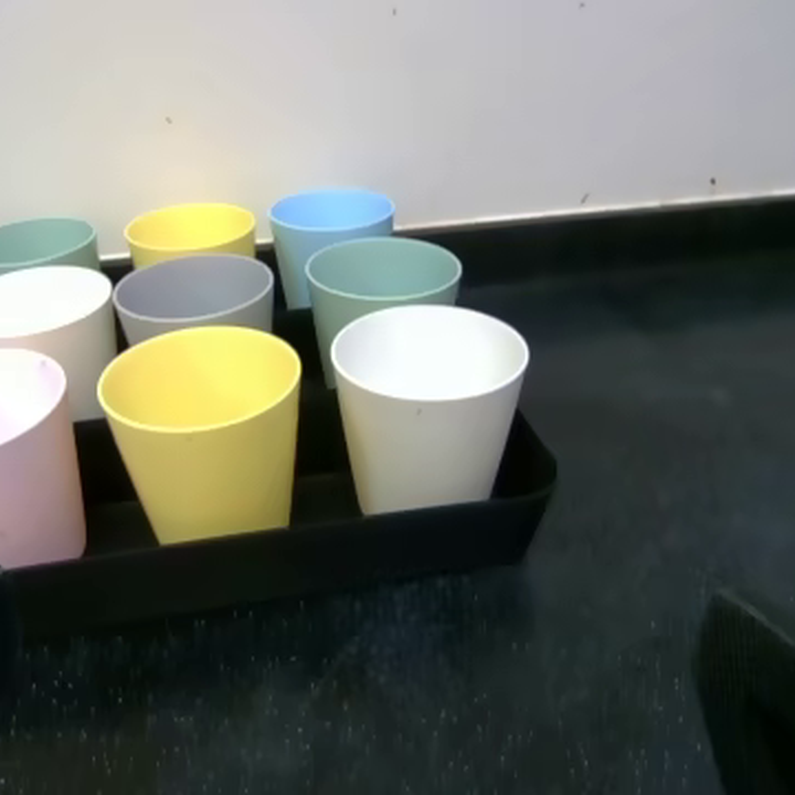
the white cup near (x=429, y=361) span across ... 0.063 m
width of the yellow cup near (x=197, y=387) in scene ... 0.063 m
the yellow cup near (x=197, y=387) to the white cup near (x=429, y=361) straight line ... 0.097 m
